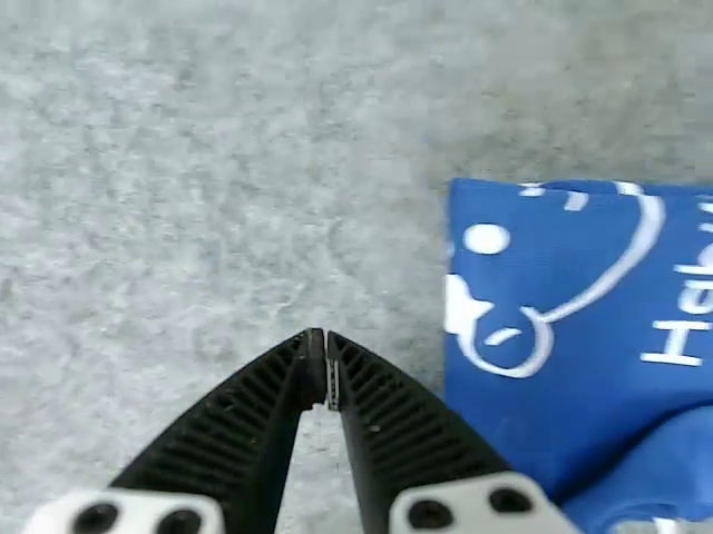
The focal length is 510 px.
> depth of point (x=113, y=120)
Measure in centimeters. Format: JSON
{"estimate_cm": 16.8}
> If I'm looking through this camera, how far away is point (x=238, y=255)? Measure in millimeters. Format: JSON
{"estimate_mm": 183}
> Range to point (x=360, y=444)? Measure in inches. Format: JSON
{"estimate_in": 3.6}
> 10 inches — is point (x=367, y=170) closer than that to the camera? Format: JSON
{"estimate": true}
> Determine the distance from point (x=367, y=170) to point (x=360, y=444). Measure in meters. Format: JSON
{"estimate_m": 0.107}
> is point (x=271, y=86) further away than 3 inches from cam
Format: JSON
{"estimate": true}
